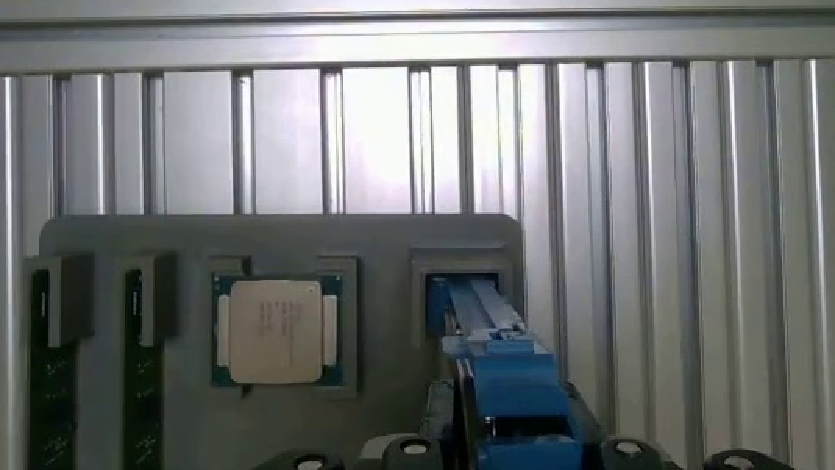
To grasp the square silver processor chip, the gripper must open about 3.8 cm.
